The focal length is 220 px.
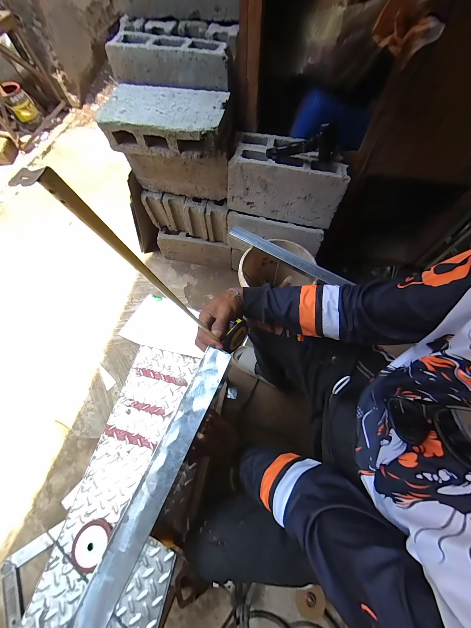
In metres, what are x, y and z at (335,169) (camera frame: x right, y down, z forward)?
(0.321, -0.462, 0.719)

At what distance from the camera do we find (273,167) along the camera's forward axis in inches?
28.48

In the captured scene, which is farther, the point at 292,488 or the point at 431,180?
the point at 431,180

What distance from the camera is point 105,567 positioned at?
0.325 metres

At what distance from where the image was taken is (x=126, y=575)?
0.322 meters

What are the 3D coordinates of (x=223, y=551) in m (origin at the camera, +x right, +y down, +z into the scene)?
(-0.020, 0.416, 0.392)

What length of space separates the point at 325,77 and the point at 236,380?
1128 mm

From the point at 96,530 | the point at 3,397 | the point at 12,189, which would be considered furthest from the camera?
the point at 12,189

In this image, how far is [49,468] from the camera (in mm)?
883

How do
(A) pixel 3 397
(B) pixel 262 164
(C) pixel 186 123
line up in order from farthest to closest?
(A) pixel 3 397 → (B) pixel 262 164 → (C) pixel 186 123

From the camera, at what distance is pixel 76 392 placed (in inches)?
39.44

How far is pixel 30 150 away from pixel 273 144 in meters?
2.008

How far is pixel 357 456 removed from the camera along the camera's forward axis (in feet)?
1.150

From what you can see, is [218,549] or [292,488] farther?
[218,549]

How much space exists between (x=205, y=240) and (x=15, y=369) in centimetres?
101.7

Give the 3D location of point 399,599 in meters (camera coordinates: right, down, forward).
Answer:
(0.130, 0.226, 0.178)

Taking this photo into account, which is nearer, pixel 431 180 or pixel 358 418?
pixel 358 418

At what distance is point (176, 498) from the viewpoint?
584 millimetres

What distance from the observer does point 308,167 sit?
0.726m

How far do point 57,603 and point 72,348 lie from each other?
2.778 feet

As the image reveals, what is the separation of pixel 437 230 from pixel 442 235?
0.099ft

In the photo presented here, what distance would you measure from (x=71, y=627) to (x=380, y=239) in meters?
1.534

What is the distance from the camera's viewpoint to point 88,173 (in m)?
1.780
